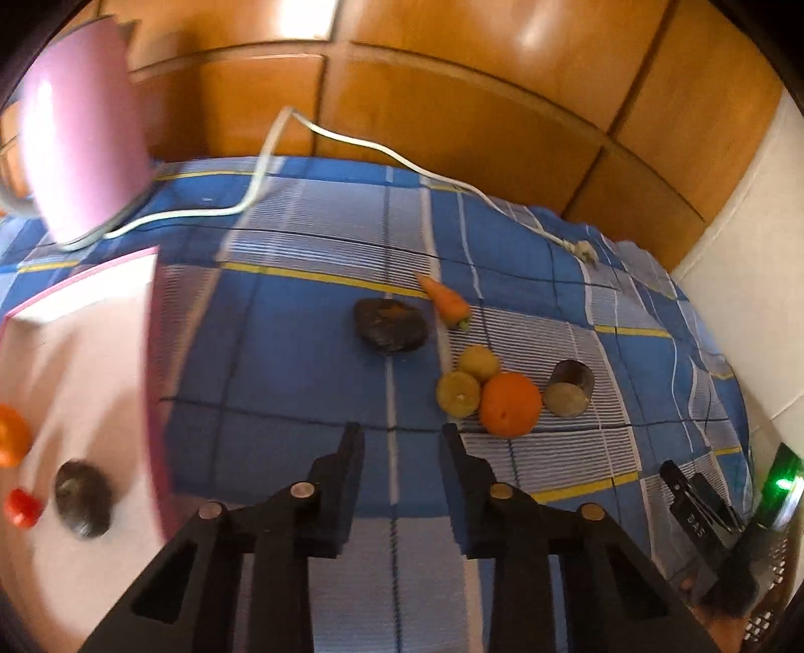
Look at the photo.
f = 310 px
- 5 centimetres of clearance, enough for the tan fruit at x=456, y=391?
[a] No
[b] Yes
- [b]
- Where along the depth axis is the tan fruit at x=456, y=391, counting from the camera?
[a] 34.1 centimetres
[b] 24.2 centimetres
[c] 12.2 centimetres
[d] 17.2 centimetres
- [d]
